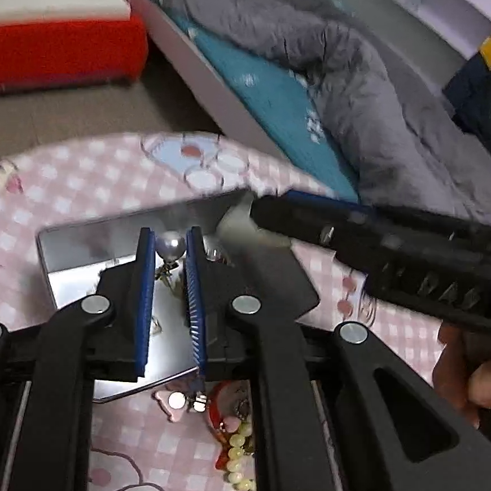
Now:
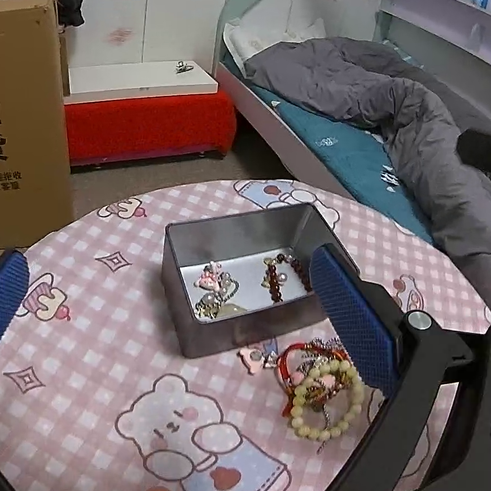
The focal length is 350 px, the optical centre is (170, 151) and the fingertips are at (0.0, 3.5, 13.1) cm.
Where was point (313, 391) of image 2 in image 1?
[251, 442]
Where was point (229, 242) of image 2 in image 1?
[132, 238]
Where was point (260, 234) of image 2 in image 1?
[177, 219]
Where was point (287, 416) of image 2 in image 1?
[223, 469]
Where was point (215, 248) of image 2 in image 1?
[114, 244]
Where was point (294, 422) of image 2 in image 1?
[232, 477]
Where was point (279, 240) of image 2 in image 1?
[203, 225]
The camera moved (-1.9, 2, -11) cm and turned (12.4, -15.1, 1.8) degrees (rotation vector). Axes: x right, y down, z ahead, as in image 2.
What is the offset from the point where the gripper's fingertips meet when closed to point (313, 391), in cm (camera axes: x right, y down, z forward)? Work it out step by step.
In image 1: (251, 442)
Lens distortion: too large to triangulate
Depth by eye ≈ 20.8 cm
Right of the camera ≈ 11.2 cm
Down from the camera ≈ 18.8 cm
From the fingertips = (right, down, depth) - fingertips = (11.2, 18.8, 20.8) - (0.0, 3.5, 13.1) = (11.2, 15.3, 7.7) cm
Would the fingertips close on that exact spot? no
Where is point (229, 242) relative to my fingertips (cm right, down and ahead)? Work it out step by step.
In image 1: (132, 238)
Lens distortion: small
Corrected for the turn = (132, 238) rotated by (-12.4, 15.1, -1.8) degrees = (230, 326)
Parallax in y = 326 - 242 = 84 px
Pixels from centre = 326 - 151 = 175 px
Depth = (focal length * move down - pixels from centre * move ahead) / parallax = (350 * 2 - 175 * (-11)) / 84 = (700 - (-1925)) / 84 = 2625 / 84 = 31.2 cm
Right of the camera ≈ 5.4 cm
Down from the camera ≈ 8.4 cm
From the fingertips = (right, down, depth) - fingertips = (5.4, 8.4, 31.2) - (0.0, 3.5, 13.1) = (5.4, 4.9, 18.1) cm
Would the fingertips close on that exact spot? no
